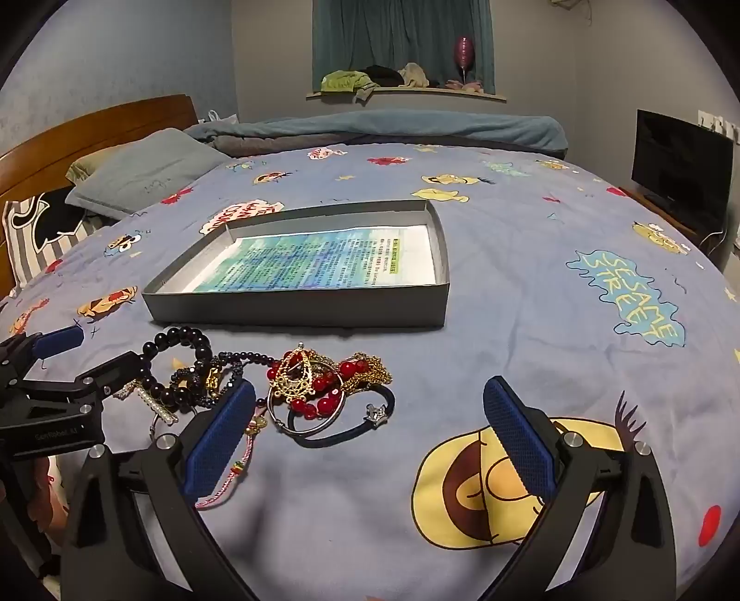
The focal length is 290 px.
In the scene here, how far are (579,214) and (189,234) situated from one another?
703 millimetres

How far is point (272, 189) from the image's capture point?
602 mm

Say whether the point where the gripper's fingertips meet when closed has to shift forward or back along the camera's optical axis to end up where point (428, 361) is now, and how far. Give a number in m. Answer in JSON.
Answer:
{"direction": "forward", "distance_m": 0.047}

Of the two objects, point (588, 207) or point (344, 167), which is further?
point (344, 167)

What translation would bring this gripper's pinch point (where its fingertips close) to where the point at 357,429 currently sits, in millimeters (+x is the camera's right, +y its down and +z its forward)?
(-6, 32, 15)

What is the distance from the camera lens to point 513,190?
48.7 centimetres

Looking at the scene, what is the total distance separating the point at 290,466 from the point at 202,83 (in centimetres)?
239.0

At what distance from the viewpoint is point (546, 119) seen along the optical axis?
873mm

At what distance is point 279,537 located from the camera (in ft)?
0.333

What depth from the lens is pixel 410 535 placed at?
10.3 centimetres

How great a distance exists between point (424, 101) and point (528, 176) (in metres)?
1.767

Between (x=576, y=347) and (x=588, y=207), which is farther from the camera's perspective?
(x=588, y=207)

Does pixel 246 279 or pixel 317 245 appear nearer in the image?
pixel 246 279

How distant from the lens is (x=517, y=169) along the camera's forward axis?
0.641 meters

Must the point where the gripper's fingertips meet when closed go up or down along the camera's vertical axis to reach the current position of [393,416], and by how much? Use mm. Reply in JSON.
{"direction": "down", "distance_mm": 27}

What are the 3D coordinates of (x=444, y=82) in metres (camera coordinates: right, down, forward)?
(0.721, -2.027, 1.963)

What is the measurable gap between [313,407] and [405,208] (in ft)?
0.870

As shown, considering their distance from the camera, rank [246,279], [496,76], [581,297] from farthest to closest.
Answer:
[496,76] > [246,279] > [581,297]

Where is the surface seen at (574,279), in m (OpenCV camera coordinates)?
(0.213, -0.024, 0.234)

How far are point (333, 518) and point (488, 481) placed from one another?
0.267 ft

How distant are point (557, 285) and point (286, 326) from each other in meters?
0.250

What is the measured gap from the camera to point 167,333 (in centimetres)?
22.8

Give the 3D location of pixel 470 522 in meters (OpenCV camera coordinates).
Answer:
(0.052, 0.109, 0.103)

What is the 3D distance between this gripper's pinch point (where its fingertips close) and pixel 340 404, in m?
0.038

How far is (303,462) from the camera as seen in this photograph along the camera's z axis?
5.31 inches

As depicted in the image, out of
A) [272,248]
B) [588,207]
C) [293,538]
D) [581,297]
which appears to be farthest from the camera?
[588,207]

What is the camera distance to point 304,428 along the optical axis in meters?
0.150
